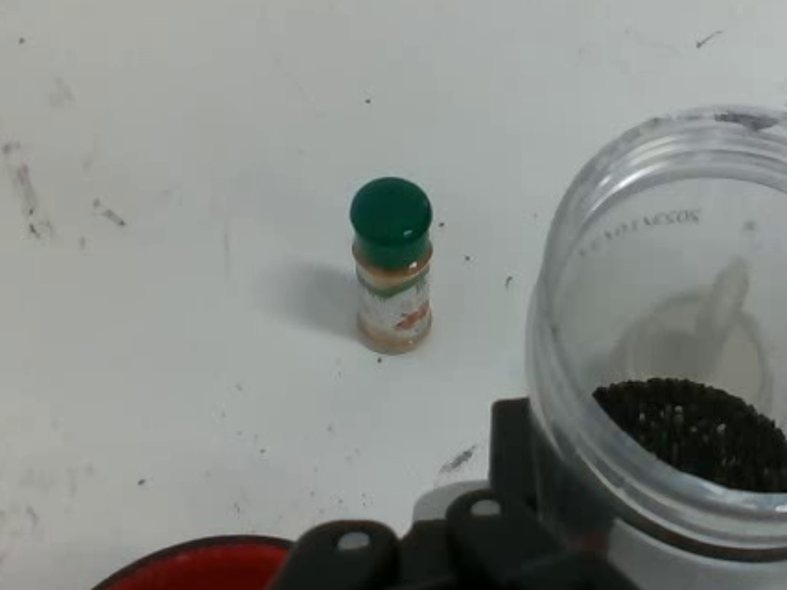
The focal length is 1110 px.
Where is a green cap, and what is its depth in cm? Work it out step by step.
Position in the image: (393, 207)
Endpoints: (383, 180), (403, 266)
Span in pixels = sqrt((403 - 383)^2 + (266 - 180)^2) = 88 px
Physical span ≈ 4.0 cm
Distance from the camera = focal length * physical span / span in pixels = 1110 * 4.0 / 88 = 50.5 cm
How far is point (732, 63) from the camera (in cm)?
69.9
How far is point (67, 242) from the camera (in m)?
0.587
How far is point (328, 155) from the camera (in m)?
0.632
